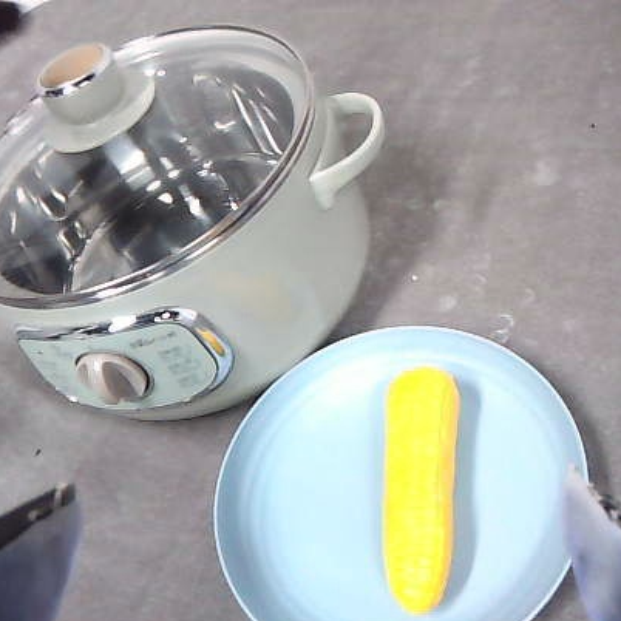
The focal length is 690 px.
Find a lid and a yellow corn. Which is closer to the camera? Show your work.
Lid: pixel (149, 145), depth ~ 49.5 cm
Yellow corn: pixel (424, 394), depth ~ 37.6 cm
Compare the depths: 37.6 < 49.5
Closer to the camera: yellow corn
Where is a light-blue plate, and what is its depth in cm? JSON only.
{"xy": [303, 467], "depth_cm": 41.5}
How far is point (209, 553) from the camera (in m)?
0.404
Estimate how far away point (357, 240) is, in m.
0.446
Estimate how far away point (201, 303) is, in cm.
37.0
